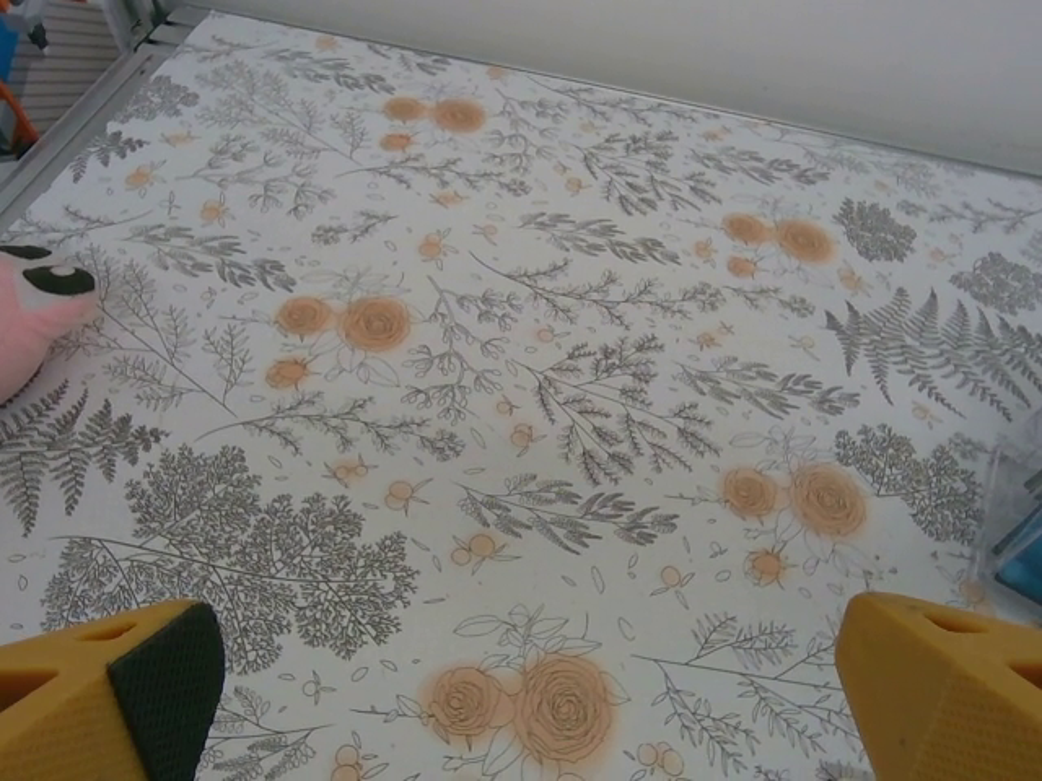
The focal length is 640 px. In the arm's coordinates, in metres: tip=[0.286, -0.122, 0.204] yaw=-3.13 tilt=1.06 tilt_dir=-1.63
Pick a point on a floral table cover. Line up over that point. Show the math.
Floral table cover: pixel (529, 399)
Where the gripper would land: (467, 763)
Gap right in the picture ≈ 0.027 m
Gap up in the picture ≈ 0.172 m
Picture right, in the arm's axes = (cos(yaw), sin(yaw)) = (cos(-3.13), sin(-3.13)) = (-1.000, -0.012)
Picture up, in the arm's axes = (-sin(yaw), cos(yaw)) = (0.012, -1.000)
Move = gap right × picture right + gap up × picture up = 0.027 × (-1.000, -0.012) + 0.172 × (0.012, -1.000) = (-0.025, -0.172) m
Target = tip + move = (0.286, -0.122) + (-0.025, -0.172) = (0.261, -0.294) m
Length of the move = √((-0.025)² + (-0.172)²) = 0.174 m
Lined up before moving (within 0.02 m)? 0.174 ≥ 0.02, so no
